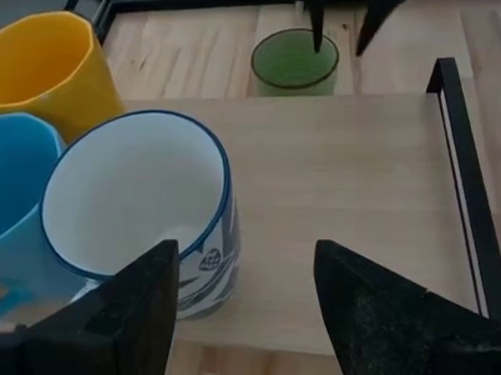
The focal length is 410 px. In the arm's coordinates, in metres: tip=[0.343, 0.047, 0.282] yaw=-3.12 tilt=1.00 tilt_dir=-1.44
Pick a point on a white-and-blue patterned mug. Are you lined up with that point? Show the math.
White-and-blue patterned mug: pixel (141, 187)
Going straight down, the gripper lands: below the image
Offset right in the image ≈ -0.057 m
Offset up in the image ≈ 0.069 m
Image right, in the arm's axes = (cos(yaw), sin(yaw)) = (cos(-3.12), sin(-3.12)) = (-1.000, -0.022)
Image up, in the arm's axes = (-sin(yaw), cos(yaw)) = (0.022, -1.000)
Move = offset right × image right + offset up × image up = -0.057 × (-1.000, -0.022) + 0.069 × (0.022, -1.000) = (0.059, -0.068) m
Target = tip + move = (0.343, 0.047) + (0.059, -0.068) = (0.402, -0.021) m
Length of the move = √(0.059² + (-0.068)²) = 0.090 m
Lined up (within 0.02 m)? 0.090 ≥ 0.02, so no
